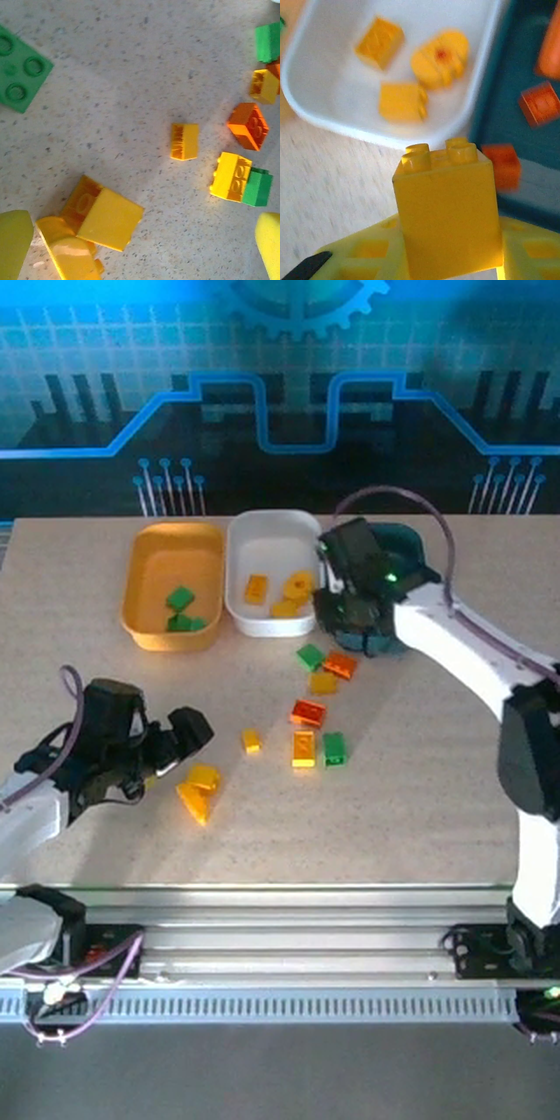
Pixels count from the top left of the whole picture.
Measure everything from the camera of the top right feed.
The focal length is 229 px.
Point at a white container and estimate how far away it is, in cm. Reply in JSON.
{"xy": [335, 76], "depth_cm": 23.9}
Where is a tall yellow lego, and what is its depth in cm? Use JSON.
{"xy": [447, 207], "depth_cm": 7.1}
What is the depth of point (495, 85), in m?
0.239
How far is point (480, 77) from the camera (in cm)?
18.3
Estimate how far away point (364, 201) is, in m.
0.231
